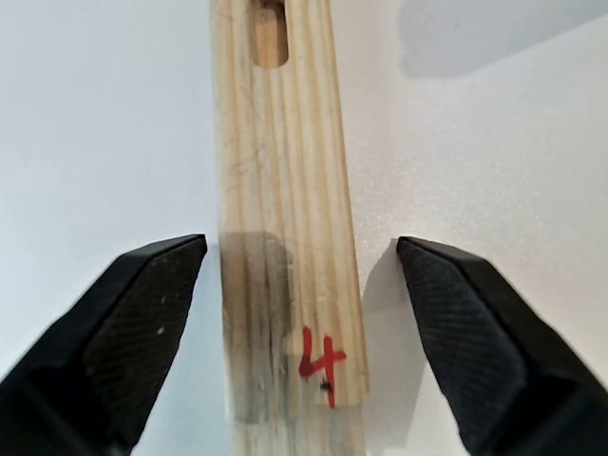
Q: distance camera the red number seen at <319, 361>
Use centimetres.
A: 8.3 centimetres
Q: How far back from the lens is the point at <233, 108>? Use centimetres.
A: 9.6 centimetres
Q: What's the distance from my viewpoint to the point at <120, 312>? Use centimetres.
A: 5.9 centimetres
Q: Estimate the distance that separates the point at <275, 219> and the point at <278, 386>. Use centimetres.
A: 4.8 centimetres
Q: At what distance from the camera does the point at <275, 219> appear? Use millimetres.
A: 86 millimetres
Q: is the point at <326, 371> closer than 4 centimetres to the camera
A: Nope
